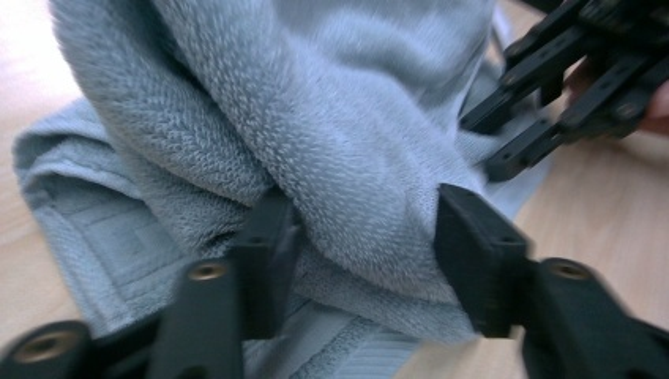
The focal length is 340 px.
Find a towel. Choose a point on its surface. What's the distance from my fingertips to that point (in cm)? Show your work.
Where the fingertips would meet: at (363, 212), depth ≈ 11.4 cm
Towel: at (355, 158), depth ≈ 8.8 cm
Forward = object depth - fingertip depth = 8.8 - 11.4 = -2.6 cm
Right of the fingertips ≈ -0.4 cm
Down from the fingertips ≈ -1.5 cm
Straight-line distance = √(forward² + right² + down²) = √((-2.6)² + (-0.4)² + (-1.5)²) = 3.0 cm
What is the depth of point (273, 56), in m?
0.08
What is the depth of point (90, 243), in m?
0.12
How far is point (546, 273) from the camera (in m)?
0.06
